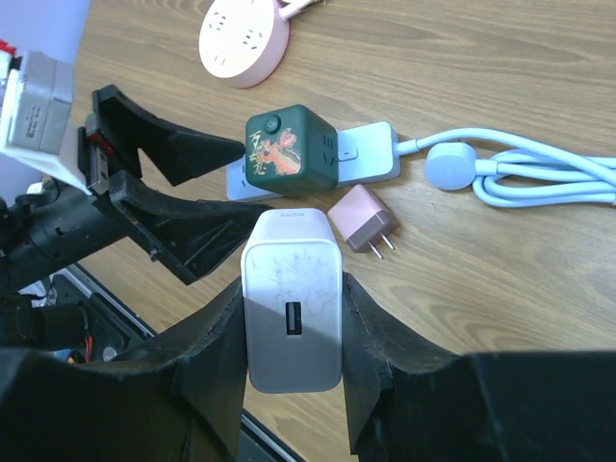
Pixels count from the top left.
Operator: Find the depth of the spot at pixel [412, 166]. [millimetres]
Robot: about 319 mm
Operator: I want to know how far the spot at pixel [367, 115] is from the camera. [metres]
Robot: about 0.343 m
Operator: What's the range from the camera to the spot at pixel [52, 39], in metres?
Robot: about 0.612 m
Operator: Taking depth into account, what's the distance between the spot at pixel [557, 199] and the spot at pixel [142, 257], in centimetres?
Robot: about 45.1 cm
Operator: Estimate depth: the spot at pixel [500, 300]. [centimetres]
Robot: about 27.9 cm
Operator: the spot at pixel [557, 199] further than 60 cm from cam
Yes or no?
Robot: no
